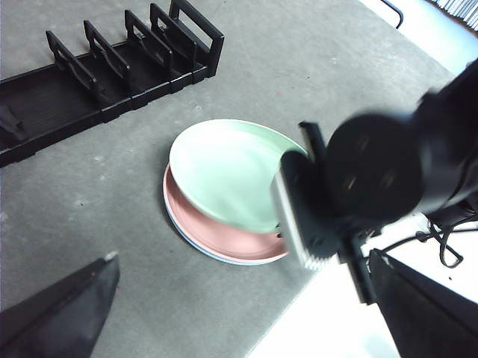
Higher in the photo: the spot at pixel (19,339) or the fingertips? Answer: The fingertips are higher in the photo.
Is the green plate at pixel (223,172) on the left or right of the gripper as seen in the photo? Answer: The green plate at pixel (223,172)? left.
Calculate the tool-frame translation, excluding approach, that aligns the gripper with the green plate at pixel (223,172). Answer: The gripper should go 29 mm to the left and 80 mm down.
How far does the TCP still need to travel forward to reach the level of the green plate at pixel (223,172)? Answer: 325 mm.
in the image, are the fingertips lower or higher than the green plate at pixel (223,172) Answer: The fingertips are lower in the image.
